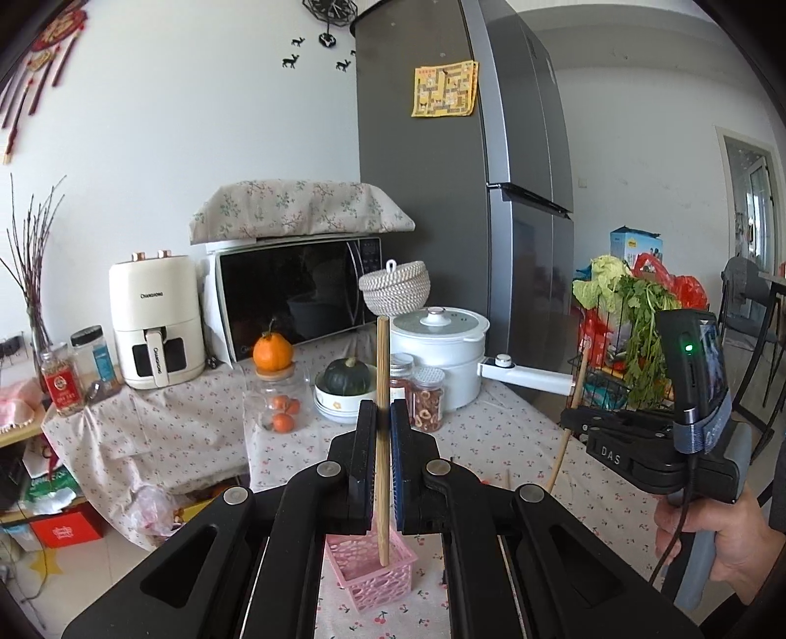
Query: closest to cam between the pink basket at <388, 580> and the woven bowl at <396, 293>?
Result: the pink basket
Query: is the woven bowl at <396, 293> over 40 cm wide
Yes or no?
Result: no
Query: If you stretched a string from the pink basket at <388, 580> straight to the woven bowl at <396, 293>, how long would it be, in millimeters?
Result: 562 mm
